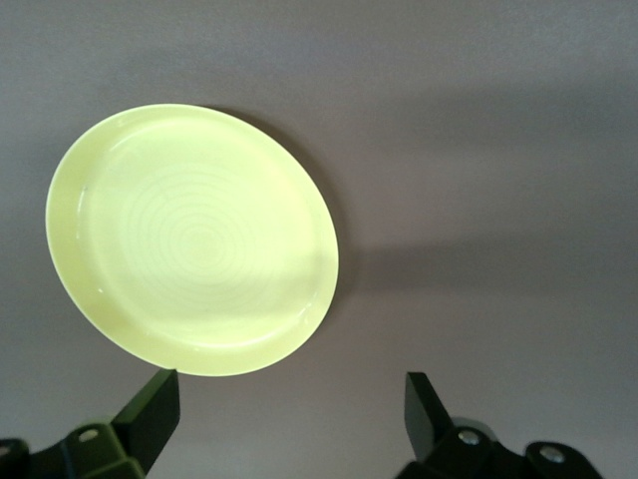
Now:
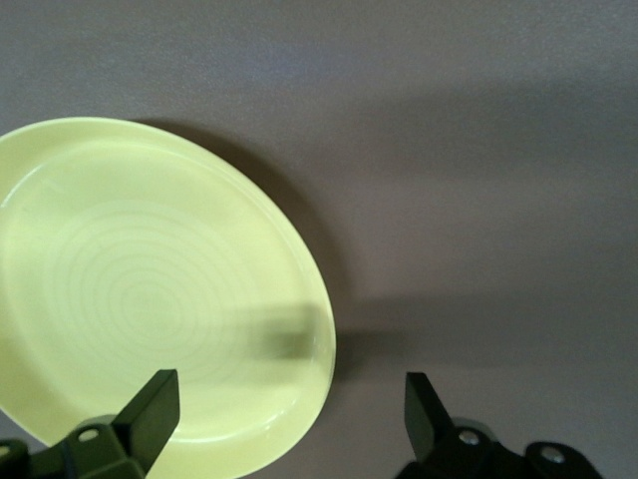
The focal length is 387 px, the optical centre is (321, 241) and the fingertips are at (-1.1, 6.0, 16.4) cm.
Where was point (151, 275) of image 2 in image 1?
[203, 219]
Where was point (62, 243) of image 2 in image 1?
[136, 195]
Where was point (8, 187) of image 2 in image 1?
[99, 155]
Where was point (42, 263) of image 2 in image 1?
[120, 210]
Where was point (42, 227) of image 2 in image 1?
[122, 182]
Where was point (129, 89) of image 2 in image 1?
[195, 83]
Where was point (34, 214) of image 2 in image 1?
[117, 172]
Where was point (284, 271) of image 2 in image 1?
[305, 222]
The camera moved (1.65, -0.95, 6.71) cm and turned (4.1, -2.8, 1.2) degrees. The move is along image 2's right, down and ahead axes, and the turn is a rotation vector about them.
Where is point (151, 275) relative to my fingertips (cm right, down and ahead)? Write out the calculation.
In image 1: (203, 219)
Lens distortion: small
Without the rotation = (203, 219) rotated by (-4.1, 2.8, -1.2) degrees = (223, 249)
Disparity in x = 223 − 151 = 72 px
Pixels from centre = 223 − 321 = -98 px
Depth = (focal length × move right − pixels from centre × move ahead) / disparity = (387 × 1.65 − (-98) × 6.71) / 72 = (638.55 − (-657.58)) / 72 = 1296.13 / 72 = 18.0 cm
Right of the camera = (x − centre x) × depth / focal length = (151 − 321) × 18.0 / 387 = -7.9 cm
Down from the camera = (y − centre y) × depth / focal length = (275 − 241) × 18.0 / 387 = 1.6 cm
From the fingertips = (right, down, depth) − fingertips = (-7.9, 1.6, 18.0) − (-1.1, 6.0, 16.4) = (-6.8, -4.4, 1.6) cm
Between the fingers? no
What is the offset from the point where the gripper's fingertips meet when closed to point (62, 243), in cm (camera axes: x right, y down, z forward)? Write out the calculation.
In image 1: (136, 195)
Lens distortion: small
Without the rotation = (136, 195) rotated by (-4.1, 2.8, -1.2) degrees = (159, 227)
Disparity in x = 159 − 62 = 97 px
Pixels from centre = 159 − 321 = -162 px
Depth = (focal length × move right − pixels from centre × move ahead) / disparity = (387 × 1.65 − (-162) × 6.71) / 97 = (638.55 − (-1087.02)) / 97 = 1725.57 / 97 = 17.8 cm
Right of the camera ≈ -12.1 cm
Down from the camera ≈ 0.1 cm
From the fingertips = (right, down, depth) − fingertips = (-12.1, 0.1, 17.8) − (-1.1, 6.0, 16.4) = (-11.0, -5.9, 1.4) cm
Between the fingers? no
